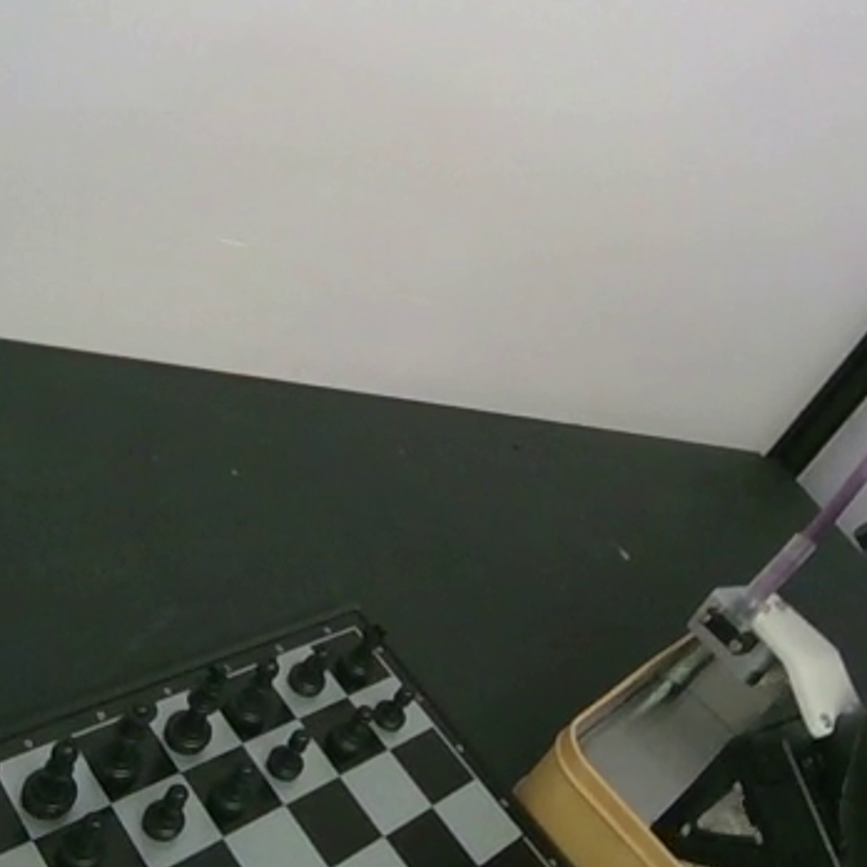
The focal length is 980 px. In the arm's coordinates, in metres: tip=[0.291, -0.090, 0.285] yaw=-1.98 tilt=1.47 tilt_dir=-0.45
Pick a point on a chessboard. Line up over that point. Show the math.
Chessboard: at (255, 838)
Going straight down, the gripper lands: below the picture
Gap right in the picture ≈ 0.051 m
Gap up in the picture ≈ 0.174 m
Picture right, in the arm's axes = (cos(yaw), sin(yaw)) = (cos(-1.98), sin(-1.98)) = (-0.398, -0.917)
Picture up, in the arm's axes = (-sin(yaw), cos(yaw)) = (0.917, -0.398)
Move = gap right * picture right + gap up * picture up = 0.051 * (-0.398, -0.917) + 0.174 * (0.917, -0.398) = (0.139, -0.116) m
Goal = tip + move = (0.291, -0.090) + (0.139, -0.116) = (0.430, -0.206) m
Length of the move = sqrt(0.139^2 + (-0.116)^2) = 0.181 m
Lined up before the move (within 0.02 m)? 0.181 >= 0.02, so no
